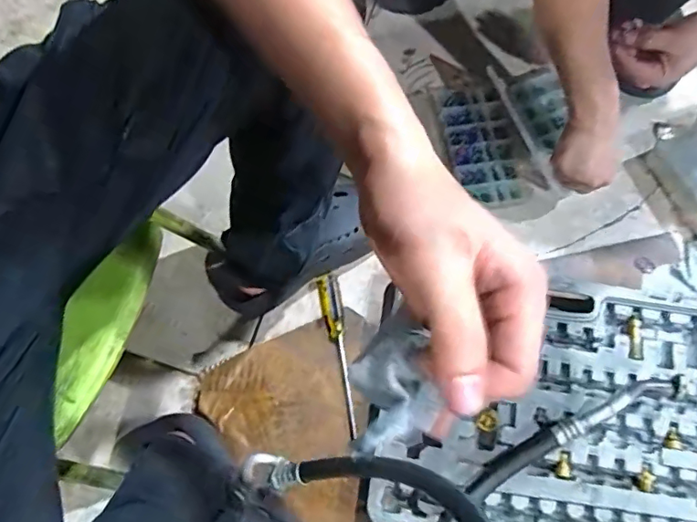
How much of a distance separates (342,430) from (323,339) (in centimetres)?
12.6

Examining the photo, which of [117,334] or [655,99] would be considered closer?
[117,334]

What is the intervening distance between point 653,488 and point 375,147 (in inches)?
26.22

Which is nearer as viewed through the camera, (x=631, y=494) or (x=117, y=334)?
(x=117, y=334)

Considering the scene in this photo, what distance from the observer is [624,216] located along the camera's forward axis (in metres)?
0.79

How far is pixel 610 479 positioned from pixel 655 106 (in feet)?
1.97

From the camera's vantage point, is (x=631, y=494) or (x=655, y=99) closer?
(x=631, y=494)

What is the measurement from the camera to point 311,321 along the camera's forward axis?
735 mm

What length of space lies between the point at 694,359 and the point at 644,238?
0.19 meters

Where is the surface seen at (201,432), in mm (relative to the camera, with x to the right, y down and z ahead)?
(-184, 215, 649)

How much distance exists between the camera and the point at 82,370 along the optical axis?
0.52 meters

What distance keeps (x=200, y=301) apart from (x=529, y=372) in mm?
623

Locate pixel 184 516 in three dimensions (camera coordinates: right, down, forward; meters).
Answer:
(-0.156, 0.243, 0.492)

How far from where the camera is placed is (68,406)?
50.2 cm

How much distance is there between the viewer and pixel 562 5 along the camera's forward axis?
573mm

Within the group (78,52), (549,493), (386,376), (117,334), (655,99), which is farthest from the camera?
(655,99)

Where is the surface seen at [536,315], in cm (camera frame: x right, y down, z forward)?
(7.3, 2.1, 19.5)

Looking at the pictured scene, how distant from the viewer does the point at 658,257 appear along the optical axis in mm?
760

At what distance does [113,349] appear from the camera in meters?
0.53

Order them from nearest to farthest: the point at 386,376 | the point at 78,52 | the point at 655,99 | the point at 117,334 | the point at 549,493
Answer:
the point at 386,376 < the point at 78,52 < the point at 117,334 < the point at 549,493 < the point at 655,99

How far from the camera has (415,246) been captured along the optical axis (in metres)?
0.19

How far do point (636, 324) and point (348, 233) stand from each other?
0.42 meters

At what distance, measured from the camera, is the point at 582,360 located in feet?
2.28
